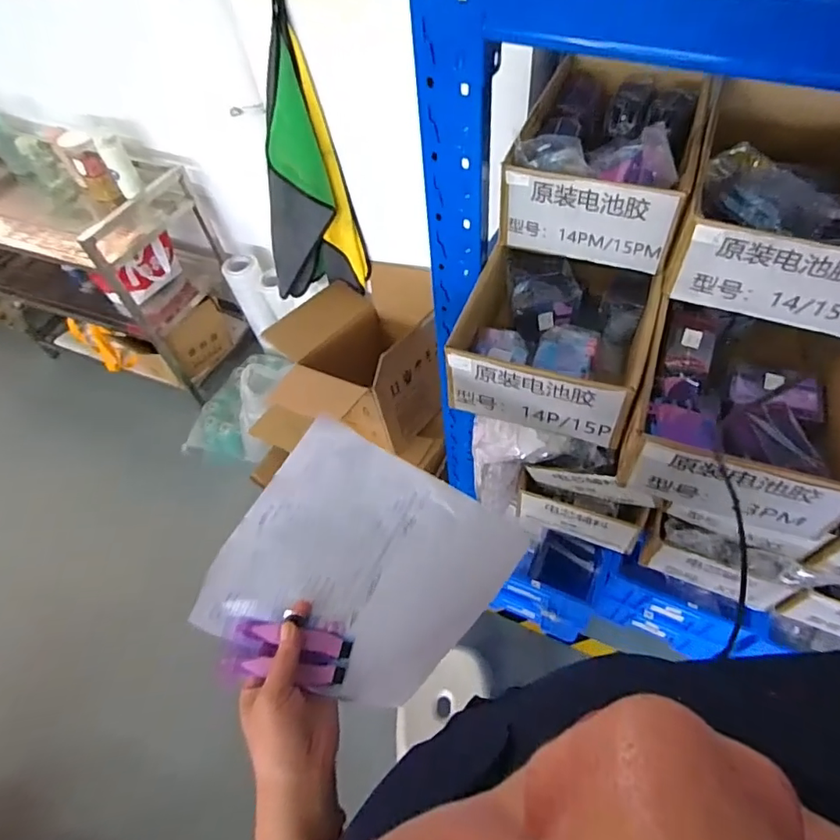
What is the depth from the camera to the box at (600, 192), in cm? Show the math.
Opposite edges: (621, 61), (582, 261)
Actual span across the line of sight ≈ 29.1 cm
Span in the image = √((621 − 582)² + (261 − 61)²) = 204 px
Focal length ≈ 520 px
Distance from the camera = focal length × actual span / span in the image = 520 × 29.1 / 204 = 74.2 cm
